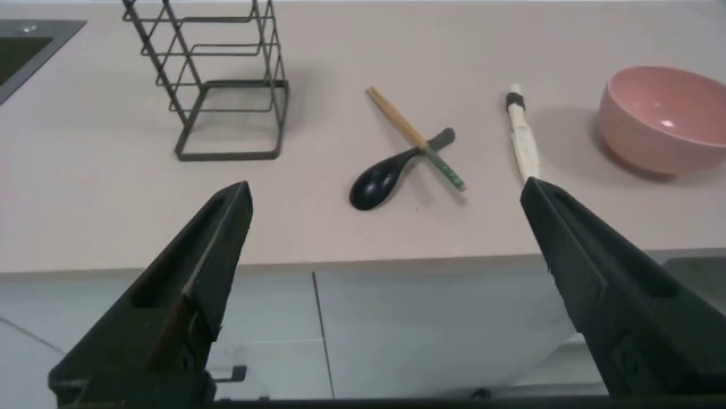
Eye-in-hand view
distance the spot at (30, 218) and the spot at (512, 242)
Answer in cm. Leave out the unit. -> 46.1
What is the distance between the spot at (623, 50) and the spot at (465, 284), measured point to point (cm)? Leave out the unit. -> 54.2
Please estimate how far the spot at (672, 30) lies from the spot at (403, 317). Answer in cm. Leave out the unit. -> 76.4
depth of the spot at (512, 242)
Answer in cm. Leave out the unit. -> 34.7
